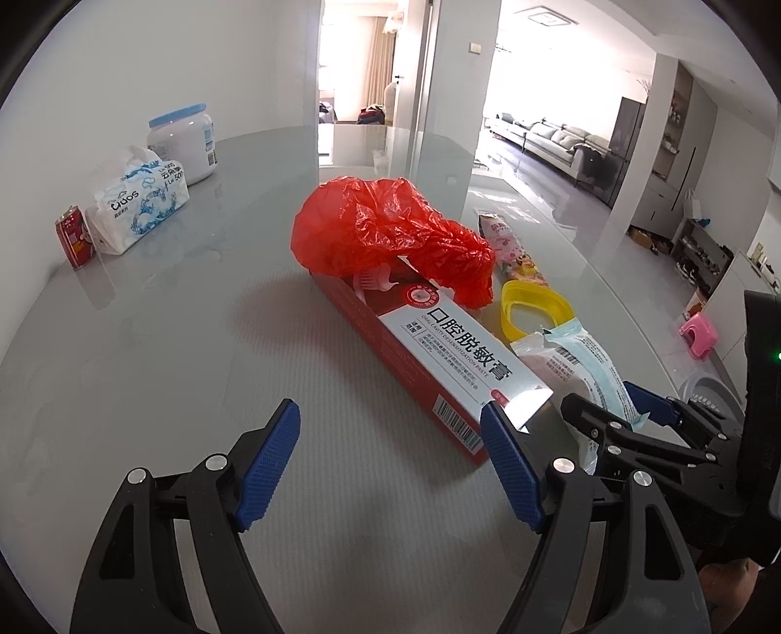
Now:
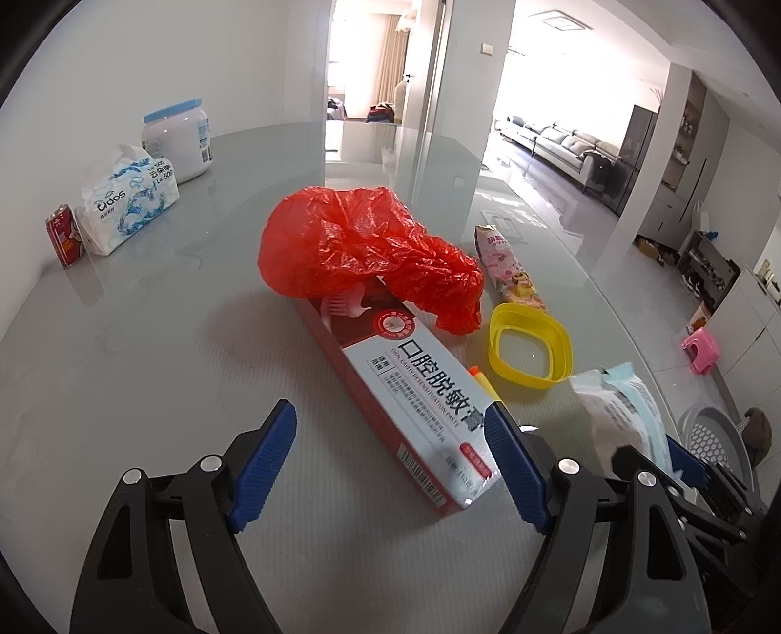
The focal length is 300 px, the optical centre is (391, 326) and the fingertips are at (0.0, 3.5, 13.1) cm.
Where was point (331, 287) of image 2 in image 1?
[362, 264]
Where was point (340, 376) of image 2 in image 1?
[371, 345]
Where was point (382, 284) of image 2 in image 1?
[405, 263]
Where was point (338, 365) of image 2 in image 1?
[370, 334]
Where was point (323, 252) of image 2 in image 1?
[360, 231]
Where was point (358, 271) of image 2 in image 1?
[390, 247]
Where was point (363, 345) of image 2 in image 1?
[396, 313]
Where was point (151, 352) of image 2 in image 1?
[177, 339]
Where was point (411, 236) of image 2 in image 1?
[431, 219]
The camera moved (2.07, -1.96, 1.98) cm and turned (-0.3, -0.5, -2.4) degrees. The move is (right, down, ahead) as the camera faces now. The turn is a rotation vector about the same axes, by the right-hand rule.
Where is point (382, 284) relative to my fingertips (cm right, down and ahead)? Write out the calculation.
Match in image 1: (405, 263)
Lens distortion: small
Without the rotation = (405, 263) rotated by (0.3, 0.5, 2.4) degrees = (410, 262)
Shift in x = 410 − 382 = 28 px
Pixels from centre = 410 − 391 = 19 px
Depth = (focal length × move right − pixels from centre × move ahead) / shift = (300 × 2.07 − 19 × 1.98) / 28 = (621 − 37.62) / 28 = 583.38 / 28 = 20.8 cm
Right of the camera = (x − centre x) × depth / focal length = (382 − 391) × 20.8 / 300 = -0.6 cm
Down from the camera = (y − centre y) × depth / focal length = (284 − 326) × 20.8 / 300 = -2.9 cm
From the fingertips = (right, down, depth) − fingertips = (-0.6, -2.9, 20.8) − (0.0, 3.5, 13.1) = (-0.6, -6.4, 7.7) cm
Between the fingers? no
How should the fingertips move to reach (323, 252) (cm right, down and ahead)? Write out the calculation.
Match in image 1: (360, 231)
Lens distortion: small
Without the rotation = (360, 231) rotated by (0.3, 0.5, 2.4) degrees = (367, 228)
Shift in x = 367 − 323 = 44 px
Pixels from centre = 367 − 391 = -24 px
Depth = (focal length × move right − pixels from centre × move ahead) / shift = (300 × 2.07 − (-24) × 1.98) / 44 = (621 − (-47.52)) / 44 = 668.52 / 44 = 15.2 cm
Right of the camera ≈ -3.5 cm
Down from the camera ≈ -3.9 cm
From the fingertips = (right, down, depth) − fingertips = (-3.5, -3.9, 15.2) − (0.0, 3.5, 13.1) = (-3.5, -7.4, 2.1) cm
Between the fingers? no
